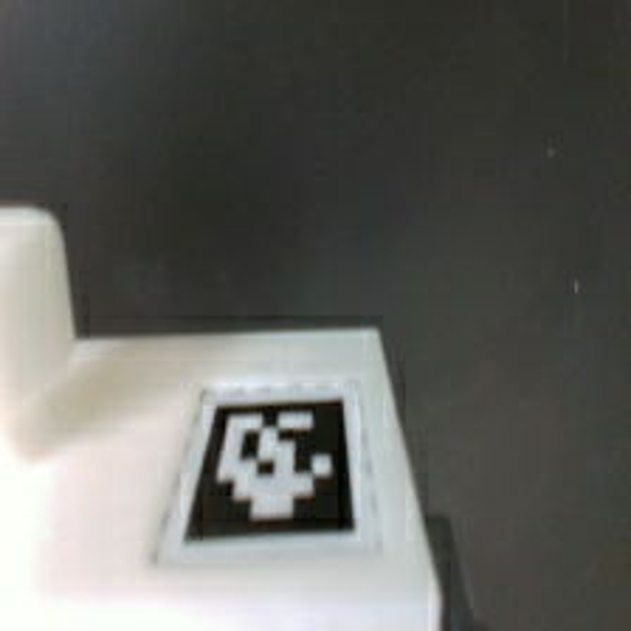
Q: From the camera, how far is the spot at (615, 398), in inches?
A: 6.9 inches
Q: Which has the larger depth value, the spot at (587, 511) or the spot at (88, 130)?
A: the spot at (587, 511)
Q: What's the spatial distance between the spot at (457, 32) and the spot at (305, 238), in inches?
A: 2.5 inches
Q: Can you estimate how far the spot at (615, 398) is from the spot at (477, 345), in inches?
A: 2.3 inches
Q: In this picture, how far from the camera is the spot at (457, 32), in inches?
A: 5.8 inches
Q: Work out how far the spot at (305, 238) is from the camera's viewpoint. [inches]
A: 6.2 inches
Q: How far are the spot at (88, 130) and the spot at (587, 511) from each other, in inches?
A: 8.2 inches
